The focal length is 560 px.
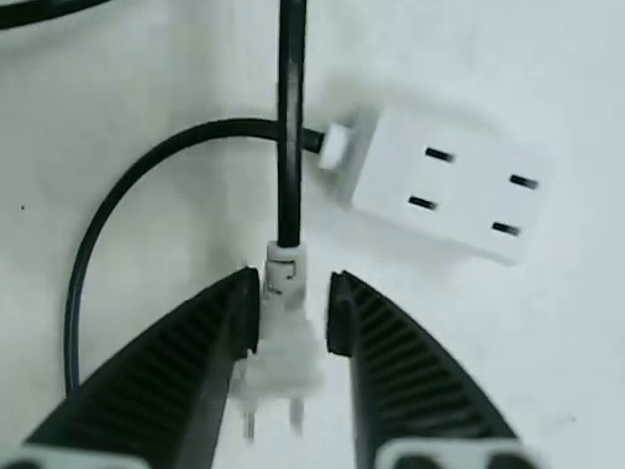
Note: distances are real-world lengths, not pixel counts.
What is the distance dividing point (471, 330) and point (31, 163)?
0.128m

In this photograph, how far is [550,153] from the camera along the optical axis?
0.155 m

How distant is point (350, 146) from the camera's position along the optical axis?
0.140 meters

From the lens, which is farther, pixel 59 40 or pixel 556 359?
pixel 556 359

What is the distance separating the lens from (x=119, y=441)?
82mm

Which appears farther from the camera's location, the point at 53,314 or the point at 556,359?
the point at 556,359

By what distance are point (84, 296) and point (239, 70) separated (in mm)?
72

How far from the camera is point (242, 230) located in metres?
0.149

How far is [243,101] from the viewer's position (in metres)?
0.141

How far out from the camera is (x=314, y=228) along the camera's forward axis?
15.1cm

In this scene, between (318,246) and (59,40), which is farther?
(318,246)

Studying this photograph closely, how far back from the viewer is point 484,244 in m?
0.138

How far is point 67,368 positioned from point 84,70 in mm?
78

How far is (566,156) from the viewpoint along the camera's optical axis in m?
0.156

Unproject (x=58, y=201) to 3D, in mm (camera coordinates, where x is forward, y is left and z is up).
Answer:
(140, 65, 8)

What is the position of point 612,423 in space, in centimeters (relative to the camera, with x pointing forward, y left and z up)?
(17.8, -9.3, -5.9)

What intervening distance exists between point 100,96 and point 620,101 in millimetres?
138

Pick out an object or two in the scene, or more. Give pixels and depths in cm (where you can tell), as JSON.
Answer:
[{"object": "cord", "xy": [292, 87]}, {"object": "outlet socket", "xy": [447, 184], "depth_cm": 13.4}, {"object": "table", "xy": [584, 37], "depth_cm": 14.9}, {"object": "white plug", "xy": [281, 349], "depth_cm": 13.1}]
